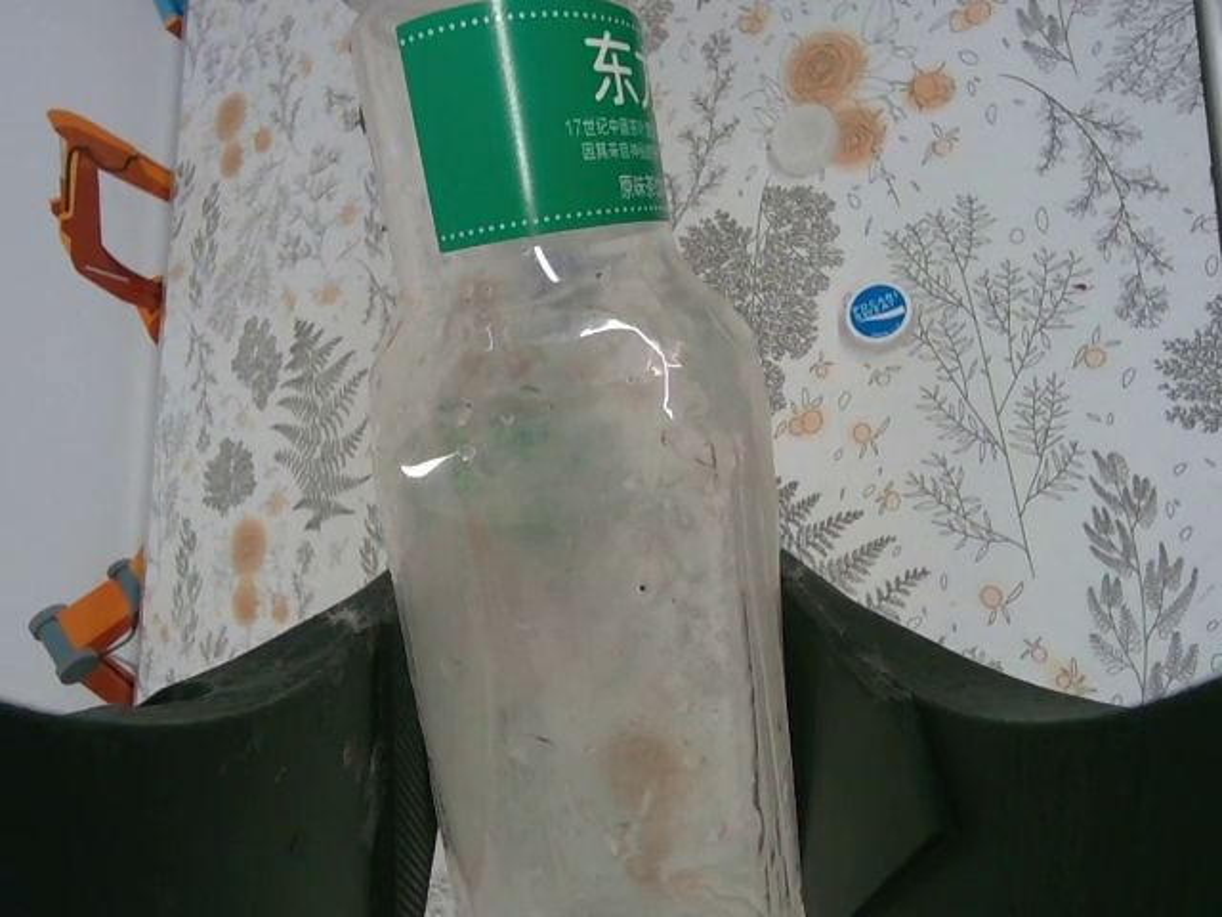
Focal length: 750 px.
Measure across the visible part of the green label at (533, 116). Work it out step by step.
Actual span ≈ 3.1 cm
Endpoints: (419, 134), (649, 99)
Span in pixels = √((649 - 419)² + (134 - 99)²) = 233 px
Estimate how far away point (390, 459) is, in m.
0.10
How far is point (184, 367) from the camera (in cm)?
61.2
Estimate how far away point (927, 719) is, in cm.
6.6
